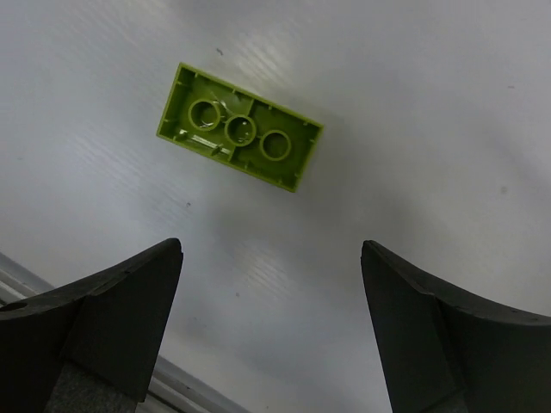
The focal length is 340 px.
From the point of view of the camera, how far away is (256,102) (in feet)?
0.476

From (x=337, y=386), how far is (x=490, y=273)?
0.368 feet

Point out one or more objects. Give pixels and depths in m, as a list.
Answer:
- lime brick (239, 138): 0.147 m

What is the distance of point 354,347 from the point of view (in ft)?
0.652

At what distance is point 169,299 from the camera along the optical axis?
0.136 m

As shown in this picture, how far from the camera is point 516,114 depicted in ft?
0.539

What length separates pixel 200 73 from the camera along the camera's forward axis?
0.441 feet

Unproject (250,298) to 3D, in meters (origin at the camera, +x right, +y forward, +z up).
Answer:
(-0.018, 0.189, -0.053)

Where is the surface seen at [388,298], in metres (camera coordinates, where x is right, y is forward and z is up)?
(0.035, 0.111, -0.031)

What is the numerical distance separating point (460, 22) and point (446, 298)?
0.439 ft

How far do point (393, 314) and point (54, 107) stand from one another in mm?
174

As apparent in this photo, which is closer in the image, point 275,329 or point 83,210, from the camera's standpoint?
point 83,210

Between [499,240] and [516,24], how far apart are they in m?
0.107

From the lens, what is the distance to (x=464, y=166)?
6.72 inches

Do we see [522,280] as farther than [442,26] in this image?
Yes

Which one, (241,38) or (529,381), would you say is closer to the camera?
(529,381)

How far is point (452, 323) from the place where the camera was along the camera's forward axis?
0.069 metres

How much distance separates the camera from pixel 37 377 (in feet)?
0.214
